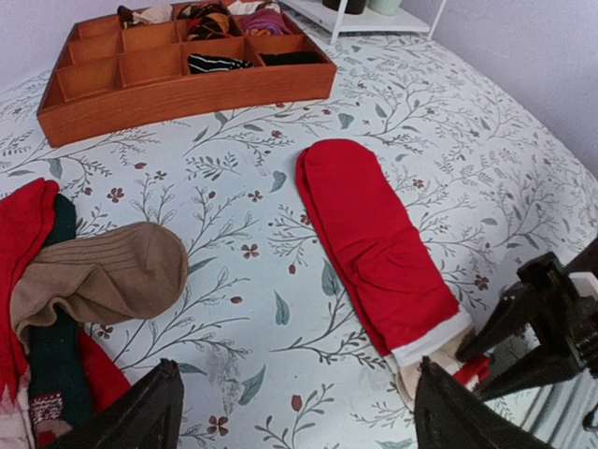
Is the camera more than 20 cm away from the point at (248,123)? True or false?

true

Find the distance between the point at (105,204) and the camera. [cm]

24.9 cm

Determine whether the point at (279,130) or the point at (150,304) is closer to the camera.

the point at (150,304)

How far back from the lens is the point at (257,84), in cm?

32.8 cm

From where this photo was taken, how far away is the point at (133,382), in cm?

17.5 cm

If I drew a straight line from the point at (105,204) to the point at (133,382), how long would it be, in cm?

15.5 cm

